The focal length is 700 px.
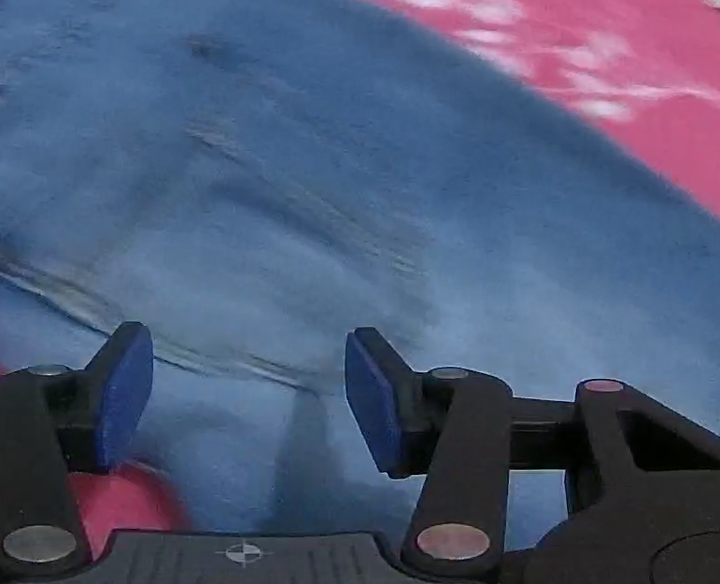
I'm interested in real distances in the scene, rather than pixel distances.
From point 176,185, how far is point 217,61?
5.3cm

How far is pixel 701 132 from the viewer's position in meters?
0.33

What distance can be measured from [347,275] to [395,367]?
103 mm

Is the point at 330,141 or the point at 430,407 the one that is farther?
the point at 330,141

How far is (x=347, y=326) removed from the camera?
208 millimetres

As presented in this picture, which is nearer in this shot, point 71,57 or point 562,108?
point 71,57

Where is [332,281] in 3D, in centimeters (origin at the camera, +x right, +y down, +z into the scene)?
(-0.8, -0.3, 21.4)

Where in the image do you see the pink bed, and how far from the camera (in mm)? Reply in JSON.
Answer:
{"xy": [665, 13], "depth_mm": 373}

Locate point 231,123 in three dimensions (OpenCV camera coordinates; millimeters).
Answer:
(-42, -55, 222)

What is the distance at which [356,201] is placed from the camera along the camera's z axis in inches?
9.00

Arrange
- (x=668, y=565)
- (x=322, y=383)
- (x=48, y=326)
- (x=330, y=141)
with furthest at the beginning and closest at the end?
(x=330, y=141), (x=322, y=383), (x=48, y=326), (x=668, y=565)

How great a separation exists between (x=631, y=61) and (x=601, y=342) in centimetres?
17.8

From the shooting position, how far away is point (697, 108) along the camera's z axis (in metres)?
0.34

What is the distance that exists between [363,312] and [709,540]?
15.3 cm

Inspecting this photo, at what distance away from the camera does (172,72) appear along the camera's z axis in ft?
0.73

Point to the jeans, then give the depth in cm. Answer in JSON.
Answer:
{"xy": [245, 162], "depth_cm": 21.9}

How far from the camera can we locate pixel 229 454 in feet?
0.60

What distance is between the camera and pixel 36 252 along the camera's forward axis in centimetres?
18.0

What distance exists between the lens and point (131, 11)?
0.23m
